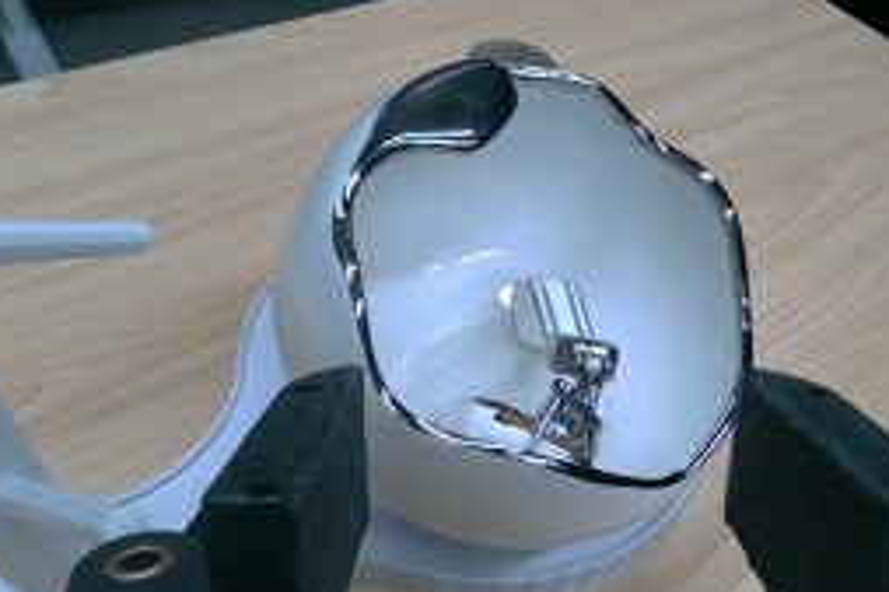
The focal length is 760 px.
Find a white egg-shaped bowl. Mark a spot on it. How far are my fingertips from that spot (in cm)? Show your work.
Where the fingertips would meet: at (541, 432), depth ≈ 11.4 cm
White egg-shaped bowl: at (498, 180), depth ≈ 24.1 cm
Forward = object depth - fingertip depth = 24.1 - 11.4 = 12.7 cm
Right of the fingertips ≈ -0.3 cm
Down from the fingertips ≈ -7.2 cm
Total distance = sqrt(forward^2 + right^2 + down^2) = sqrt(12.7^2 + (-0.3)^2 + (-7.2)^2) = 14.6 cm
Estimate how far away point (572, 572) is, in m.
0.229
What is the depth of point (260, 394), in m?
0.252
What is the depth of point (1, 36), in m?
1.351
